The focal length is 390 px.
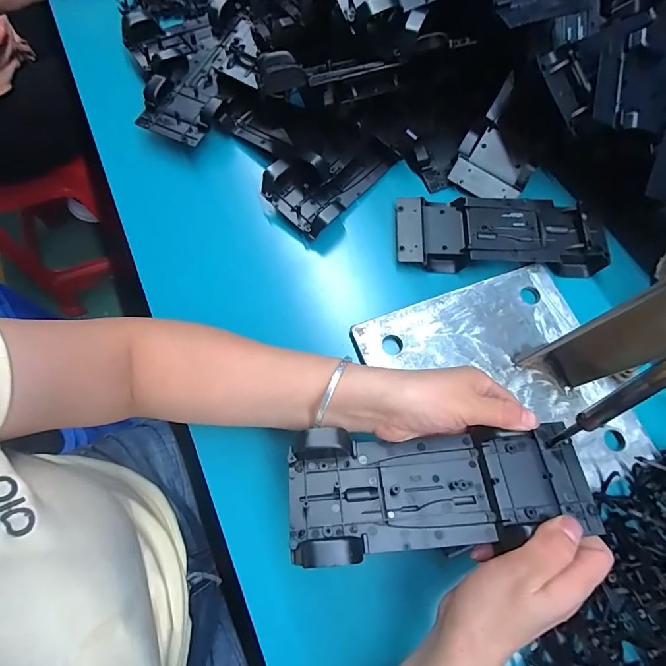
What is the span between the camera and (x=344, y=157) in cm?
39.4

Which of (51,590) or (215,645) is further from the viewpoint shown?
(215,645)

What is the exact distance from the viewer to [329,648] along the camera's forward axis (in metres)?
0.29

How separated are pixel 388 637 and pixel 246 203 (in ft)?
1.32

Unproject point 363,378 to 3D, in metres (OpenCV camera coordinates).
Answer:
(0.020, 0.030, 0.258)

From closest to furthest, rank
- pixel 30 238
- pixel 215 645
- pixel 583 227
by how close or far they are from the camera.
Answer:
pixel 583 227
pixel 215 645
pixel 30 238

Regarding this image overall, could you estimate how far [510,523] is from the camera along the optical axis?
0.791 feet

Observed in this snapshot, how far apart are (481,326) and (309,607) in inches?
10.66

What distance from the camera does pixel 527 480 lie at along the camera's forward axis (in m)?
0.26

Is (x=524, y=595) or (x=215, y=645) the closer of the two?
(x=524, y=595)

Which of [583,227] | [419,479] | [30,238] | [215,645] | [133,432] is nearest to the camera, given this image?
[419,479]

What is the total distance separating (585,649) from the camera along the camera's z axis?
269 millimetres

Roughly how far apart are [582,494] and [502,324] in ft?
0.49

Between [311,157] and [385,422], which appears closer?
[385,422]

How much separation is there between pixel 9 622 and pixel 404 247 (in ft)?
1.17

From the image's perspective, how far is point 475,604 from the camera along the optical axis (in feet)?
0.71

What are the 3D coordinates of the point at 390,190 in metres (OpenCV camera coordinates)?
(0.059, -0.146, 0.401)

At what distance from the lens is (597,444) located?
32.0 cm

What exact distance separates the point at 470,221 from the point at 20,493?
1.279 feet

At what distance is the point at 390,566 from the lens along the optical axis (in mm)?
310

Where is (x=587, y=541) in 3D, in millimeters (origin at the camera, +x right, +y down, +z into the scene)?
(154, 126, 237)

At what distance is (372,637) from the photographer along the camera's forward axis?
0.29 metres

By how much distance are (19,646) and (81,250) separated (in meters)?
1.29
